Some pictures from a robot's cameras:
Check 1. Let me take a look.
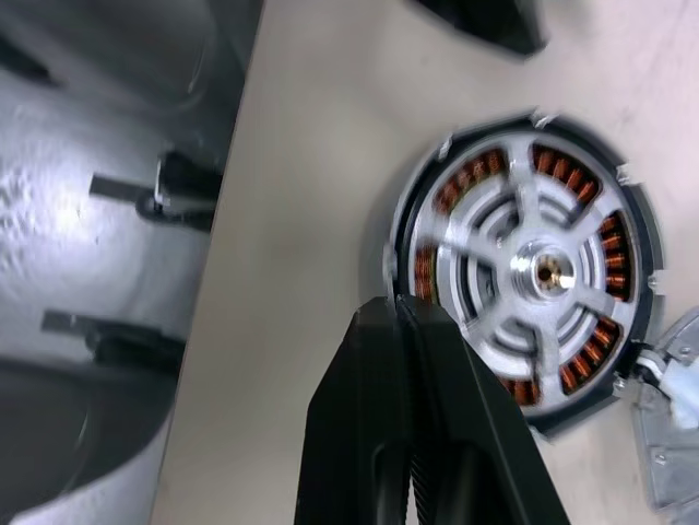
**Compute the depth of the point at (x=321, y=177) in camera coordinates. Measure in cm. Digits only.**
14.8

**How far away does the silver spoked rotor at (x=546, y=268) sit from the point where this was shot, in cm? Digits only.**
13.6

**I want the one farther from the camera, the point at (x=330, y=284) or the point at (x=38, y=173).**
point at (x=38, y=173)

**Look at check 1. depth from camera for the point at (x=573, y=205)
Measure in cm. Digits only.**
14.6

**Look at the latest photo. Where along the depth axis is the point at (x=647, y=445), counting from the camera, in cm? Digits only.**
16.5

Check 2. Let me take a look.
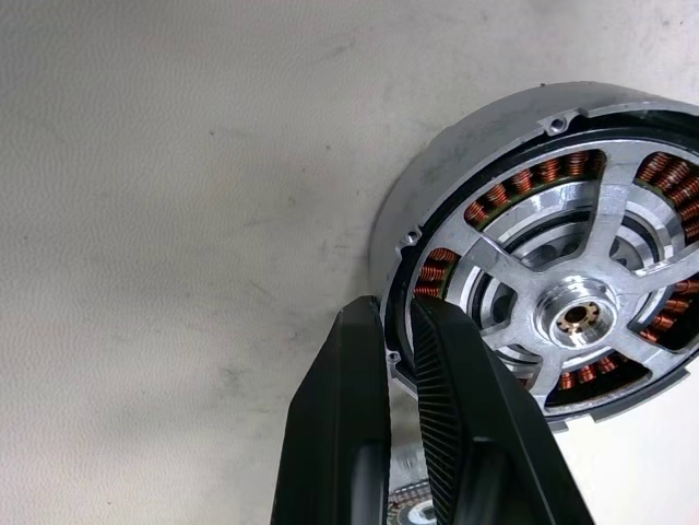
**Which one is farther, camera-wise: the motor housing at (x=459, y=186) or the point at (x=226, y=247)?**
point at (x=226, y=247)

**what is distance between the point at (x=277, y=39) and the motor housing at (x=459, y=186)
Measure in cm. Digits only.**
4.8

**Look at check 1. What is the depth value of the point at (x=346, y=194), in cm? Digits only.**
15.0

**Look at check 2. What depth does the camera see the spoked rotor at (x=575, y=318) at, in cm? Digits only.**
10.1

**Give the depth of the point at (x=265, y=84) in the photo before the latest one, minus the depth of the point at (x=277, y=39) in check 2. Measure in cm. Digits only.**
5.7

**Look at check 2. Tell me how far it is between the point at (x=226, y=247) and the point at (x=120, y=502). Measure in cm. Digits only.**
9.4

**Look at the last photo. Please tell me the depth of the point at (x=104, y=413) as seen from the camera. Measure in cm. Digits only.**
12.3

